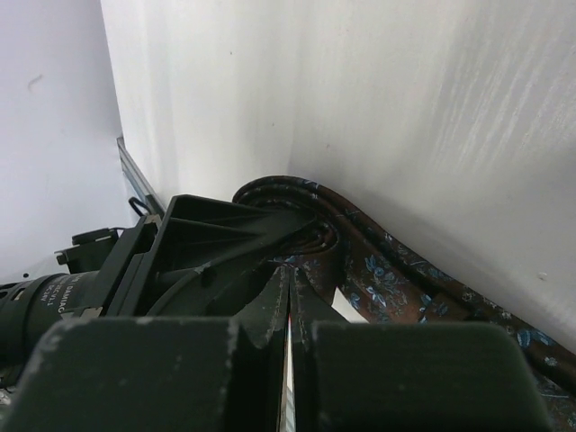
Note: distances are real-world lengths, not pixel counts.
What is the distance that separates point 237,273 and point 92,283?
0.229ft

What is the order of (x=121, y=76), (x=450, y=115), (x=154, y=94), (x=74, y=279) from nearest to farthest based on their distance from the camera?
1. (x=450, y=115)
2. (x=74, y=279)
3. (x=154, y=94)
4. (x=121, y=76)

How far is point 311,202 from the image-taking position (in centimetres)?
19.4

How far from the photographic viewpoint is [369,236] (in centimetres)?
17.2

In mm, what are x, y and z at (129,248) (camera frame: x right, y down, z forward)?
(-76, 12, 166)

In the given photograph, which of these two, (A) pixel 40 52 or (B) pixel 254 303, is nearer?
(B) pixel 254 303

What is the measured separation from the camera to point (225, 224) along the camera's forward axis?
0.188m

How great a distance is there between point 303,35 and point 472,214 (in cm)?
13.0

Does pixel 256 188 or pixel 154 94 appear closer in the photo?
pixel 256 188

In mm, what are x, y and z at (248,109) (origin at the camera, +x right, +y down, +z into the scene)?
(-28, -85, 255)

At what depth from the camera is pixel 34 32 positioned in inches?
21.51

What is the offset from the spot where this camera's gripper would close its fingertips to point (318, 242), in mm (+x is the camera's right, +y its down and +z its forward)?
(18, -7, 36)

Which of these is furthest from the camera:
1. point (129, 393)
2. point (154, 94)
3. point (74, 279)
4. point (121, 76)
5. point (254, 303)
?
point (121, 76)

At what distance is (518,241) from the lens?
0.416 ft

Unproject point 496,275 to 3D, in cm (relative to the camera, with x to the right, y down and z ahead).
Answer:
(8.4, 2.1, 13.6)

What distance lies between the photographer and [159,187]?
0.531 metres

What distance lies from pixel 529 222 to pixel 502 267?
2.2 cm

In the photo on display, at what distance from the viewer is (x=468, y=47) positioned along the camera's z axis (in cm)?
12.3

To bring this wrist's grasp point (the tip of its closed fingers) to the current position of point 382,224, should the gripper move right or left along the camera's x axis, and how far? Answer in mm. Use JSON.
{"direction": "right", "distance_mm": 51}

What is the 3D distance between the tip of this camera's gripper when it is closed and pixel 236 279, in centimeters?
3.1

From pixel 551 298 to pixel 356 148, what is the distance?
4.21 inches

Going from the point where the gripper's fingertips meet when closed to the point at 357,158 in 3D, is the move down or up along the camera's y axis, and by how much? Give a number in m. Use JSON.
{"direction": "up", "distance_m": 0.051}

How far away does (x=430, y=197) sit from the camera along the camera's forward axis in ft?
0.502

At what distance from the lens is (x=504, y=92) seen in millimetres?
117

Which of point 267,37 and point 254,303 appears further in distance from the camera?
point 267,37

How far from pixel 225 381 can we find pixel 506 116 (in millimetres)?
131
